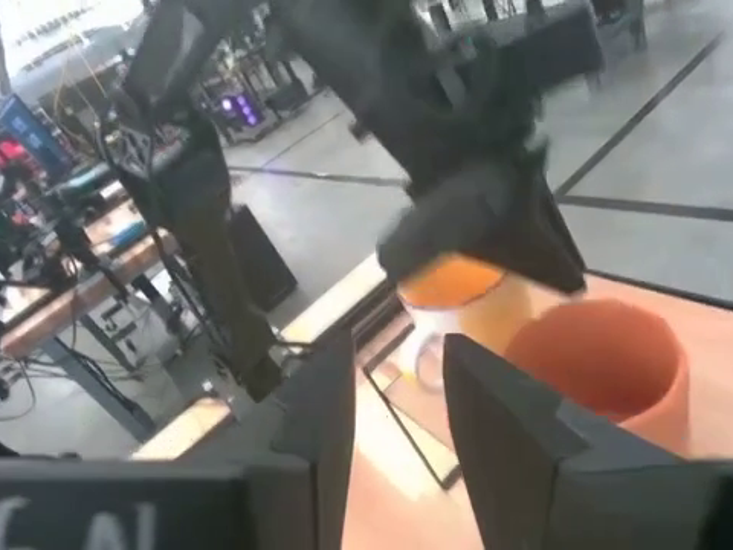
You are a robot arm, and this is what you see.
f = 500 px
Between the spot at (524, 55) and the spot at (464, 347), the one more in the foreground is the spot at (464, 347).
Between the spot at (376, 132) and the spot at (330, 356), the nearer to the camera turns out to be the spot at (330, 356).
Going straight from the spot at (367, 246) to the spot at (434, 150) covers 2691mm.
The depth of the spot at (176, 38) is 322mm.
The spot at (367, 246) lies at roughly 2942mm from the camera.
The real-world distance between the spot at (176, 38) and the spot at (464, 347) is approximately 314mm.
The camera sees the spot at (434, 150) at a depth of 253mm.
